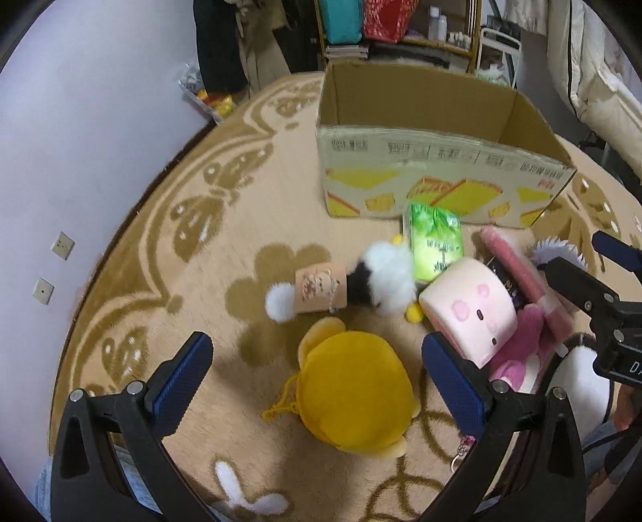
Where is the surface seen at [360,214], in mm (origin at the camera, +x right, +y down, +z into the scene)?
(43, -48, 241)

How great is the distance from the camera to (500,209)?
0.642 feet

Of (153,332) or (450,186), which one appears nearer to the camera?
(450,186)

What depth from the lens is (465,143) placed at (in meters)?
0.14

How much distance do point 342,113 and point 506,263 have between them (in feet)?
0.84

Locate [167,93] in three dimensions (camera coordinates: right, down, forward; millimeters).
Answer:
(-680, -764, 774)

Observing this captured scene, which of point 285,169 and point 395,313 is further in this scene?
point 285,169

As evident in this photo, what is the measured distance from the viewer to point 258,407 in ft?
0.57

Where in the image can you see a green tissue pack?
(435,240)

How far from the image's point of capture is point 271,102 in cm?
42.8

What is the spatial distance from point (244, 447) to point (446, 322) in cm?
18.6

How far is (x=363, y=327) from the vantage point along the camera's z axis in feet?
0.65

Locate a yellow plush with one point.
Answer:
(353, 397)

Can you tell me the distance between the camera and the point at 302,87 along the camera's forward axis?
1.474ft

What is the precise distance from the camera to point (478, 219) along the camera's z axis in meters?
0.22

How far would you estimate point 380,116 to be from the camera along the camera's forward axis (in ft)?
0.89

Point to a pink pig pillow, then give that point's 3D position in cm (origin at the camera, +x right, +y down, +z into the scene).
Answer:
(469, 309), at (9.8, 3.0, 13.6)

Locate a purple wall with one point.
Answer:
[80,120]

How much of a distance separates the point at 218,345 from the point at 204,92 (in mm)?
1134

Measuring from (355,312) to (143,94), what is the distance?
3.852 ft

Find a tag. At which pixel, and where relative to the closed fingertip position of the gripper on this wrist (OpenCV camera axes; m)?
(321, 288), offset (0.003, -0.014, 0.072)

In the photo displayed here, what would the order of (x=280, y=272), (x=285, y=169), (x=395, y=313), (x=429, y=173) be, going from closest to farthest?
(x=429, y=173) < (x=395, y=313) < (x=280, y=272) < (x=285, y=169)
